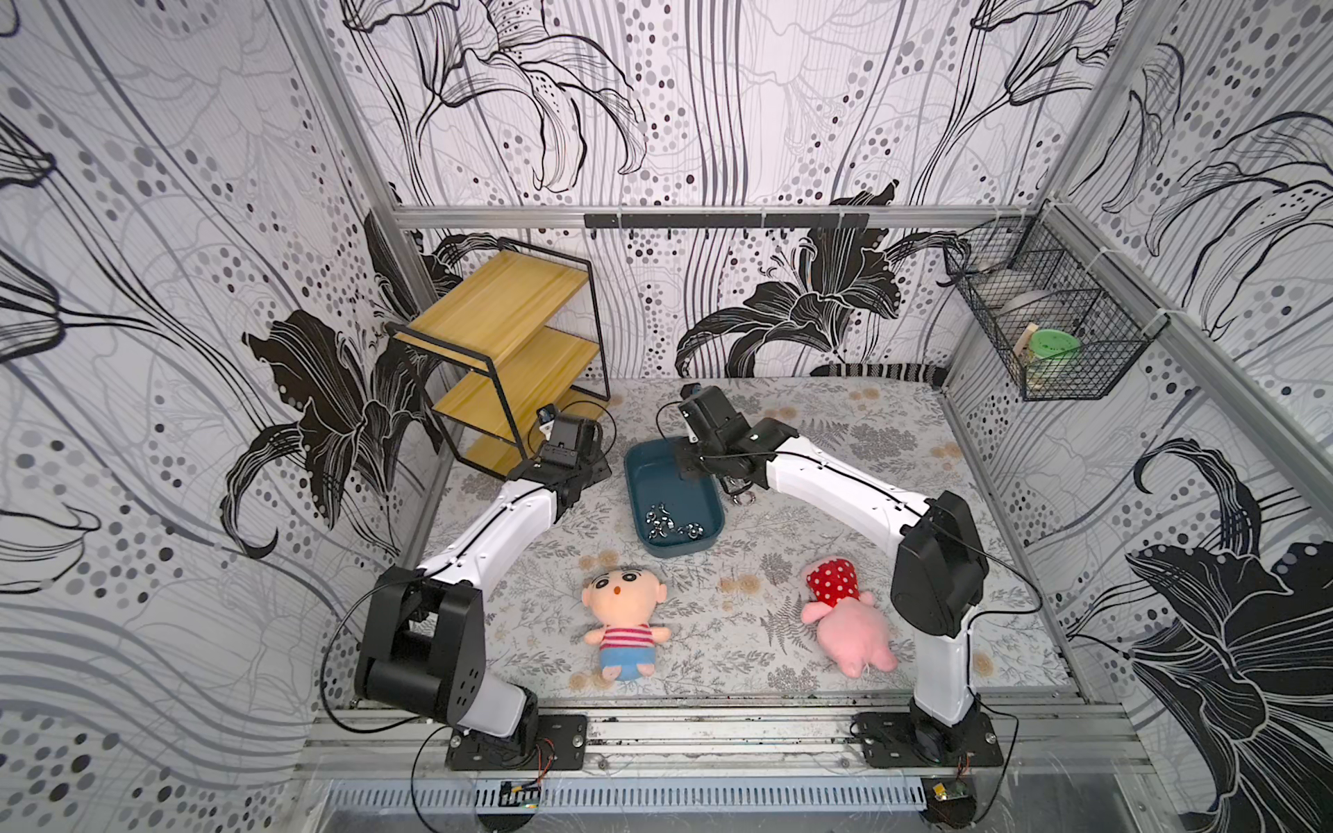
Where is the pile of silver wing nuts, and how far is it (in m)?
(659, 524), 0.979 m
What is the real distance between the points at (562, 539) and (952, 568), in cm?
67.1
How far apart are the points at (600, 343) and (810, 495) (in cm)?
61.6
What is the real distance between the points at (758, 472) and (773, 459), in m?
0.03
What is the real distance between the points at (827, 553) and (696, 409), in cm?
45.0
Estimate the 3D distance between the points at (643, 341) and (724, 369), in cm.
21.4
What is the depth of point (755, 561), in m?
0.94
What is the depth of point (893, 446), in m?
1.11
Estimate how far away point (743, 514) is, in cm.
100.7
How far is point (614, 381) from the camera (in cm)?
126.0
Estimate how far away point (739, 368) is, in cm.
125.4
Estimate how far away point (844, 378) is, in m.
1.25
